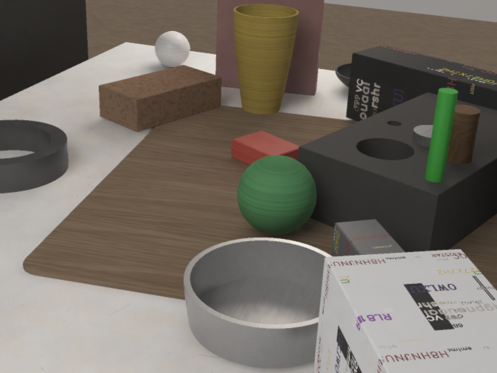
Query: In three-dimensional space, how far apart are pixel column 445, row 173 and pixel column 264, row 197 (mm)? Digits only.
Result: 127
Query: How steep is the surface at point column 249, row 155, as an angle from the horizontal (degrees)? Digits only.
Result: 90
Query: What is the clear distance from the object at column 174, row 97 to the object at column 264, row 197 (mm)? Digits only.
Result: 195
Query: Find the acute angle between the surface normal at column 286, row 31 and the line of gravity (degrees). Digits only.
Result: 86
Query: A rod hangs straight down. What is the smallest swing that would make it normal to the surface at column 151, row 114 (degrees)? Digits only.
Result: 90
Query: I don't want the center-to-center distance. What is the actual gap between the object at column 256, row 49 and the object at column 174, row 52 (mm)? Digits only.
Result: 136
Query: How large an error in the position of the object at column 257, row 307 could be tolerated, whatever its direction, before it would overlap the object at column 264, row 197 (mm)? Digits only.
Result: 35
